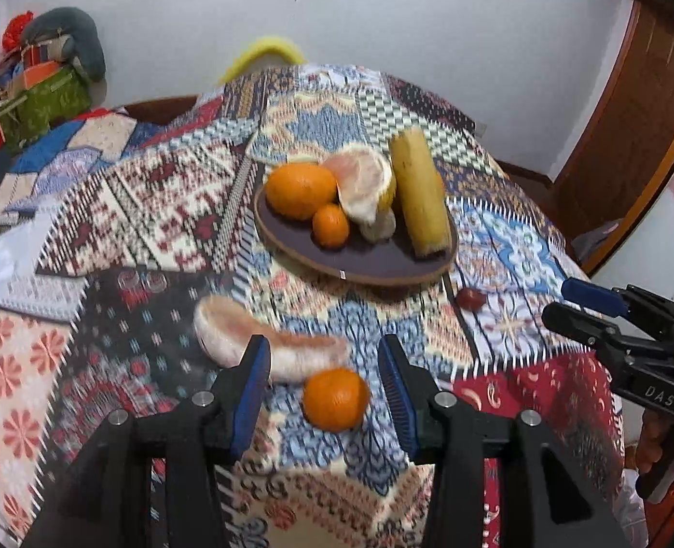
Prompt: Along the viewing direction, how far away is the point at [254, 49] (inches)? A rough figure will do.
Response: 40 in.

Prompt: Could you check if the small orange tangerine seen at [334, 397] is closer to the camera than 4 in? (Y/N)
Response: N

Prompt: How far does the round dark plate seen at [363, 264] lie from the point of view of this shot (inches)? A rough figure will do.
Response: The depth is 9 in.

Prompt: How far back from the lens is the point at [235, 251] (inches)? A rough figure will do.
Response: 9 in or so.

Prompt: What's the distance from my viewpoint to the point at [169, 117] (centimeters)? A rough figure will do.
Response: 68 cm, roughly.

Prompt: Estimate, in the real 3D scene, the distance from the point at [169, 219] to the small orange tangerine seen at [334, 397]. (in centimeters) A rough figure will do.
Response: Best guess: 20 cm.

